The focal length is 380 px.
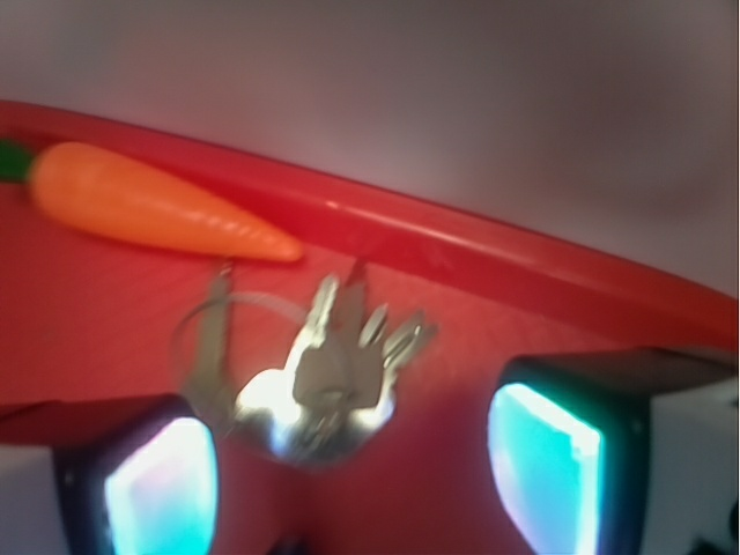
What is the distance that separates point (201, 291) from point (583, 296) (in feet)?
0.38

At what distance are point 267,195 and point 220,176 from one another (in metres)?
0.02

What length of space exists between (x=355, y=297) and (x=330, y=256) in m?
0.02

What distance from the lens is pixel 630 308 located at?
0.10 metres

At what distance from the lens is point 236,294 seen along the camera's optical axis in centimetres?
12.3

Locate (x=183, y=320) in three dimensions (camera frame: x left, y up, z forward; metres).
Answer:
(0.054, -0.012, 0.122)

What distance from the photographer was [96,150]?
0.389 feet

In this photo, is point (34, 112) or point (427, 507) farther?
point (34, 112)

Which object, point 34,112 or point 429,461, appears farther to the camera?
point 34,112

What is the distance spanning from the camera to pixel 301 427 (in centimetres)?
10.8

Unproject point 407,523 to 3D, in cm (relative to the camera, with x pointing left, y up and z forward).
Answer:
(-1.5, -6.6, 10.2)

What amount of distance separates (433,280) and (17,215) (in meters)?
0.16

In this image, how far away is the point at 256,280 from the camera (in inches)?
4.88

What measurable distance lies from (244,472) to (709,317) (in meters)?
0.14

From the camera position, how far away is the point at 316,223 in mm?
122

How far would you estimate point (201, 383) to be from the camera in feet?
0.38

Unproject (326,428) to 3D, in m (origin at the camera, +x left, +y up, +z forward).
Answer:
(0.007, -0.041, 0.107)

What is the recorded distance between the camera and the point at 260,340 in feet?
0.39

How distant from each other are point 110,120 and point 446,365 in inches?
5.73

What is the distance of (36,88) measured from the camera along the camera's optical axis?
0.429 feet
